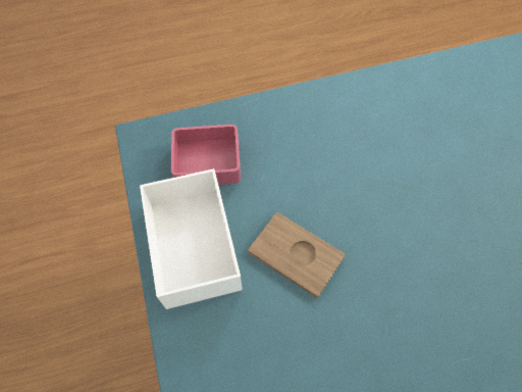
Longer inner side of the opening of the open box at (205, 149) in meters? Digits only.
0.09
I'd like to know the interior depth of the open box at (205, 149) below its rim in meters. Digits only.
0.03
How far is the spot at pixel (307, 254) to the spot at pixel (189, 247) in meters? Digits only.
0.17
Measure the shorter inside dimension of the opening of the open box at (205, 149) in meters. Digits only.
0.08
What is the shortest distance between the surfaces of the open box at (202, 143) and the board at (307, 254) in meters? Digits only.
0.08
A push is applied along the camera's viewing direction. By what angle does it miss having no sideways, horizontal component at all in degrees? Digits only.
28
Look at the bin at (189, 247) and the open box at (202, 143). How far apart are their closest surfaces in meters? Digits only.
0.01
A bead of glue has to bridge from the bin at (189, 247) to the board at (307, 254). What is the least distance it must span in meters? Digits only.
0.02
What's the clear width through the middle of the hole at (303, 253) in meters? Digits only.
0.04
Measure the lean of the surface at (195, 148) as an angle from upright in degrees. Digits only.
90
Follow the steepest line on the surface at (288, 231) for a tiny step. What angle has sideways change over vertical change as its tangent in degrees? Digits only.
90
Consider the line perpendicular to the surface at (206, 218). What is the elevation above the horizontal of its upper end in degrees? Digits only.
90
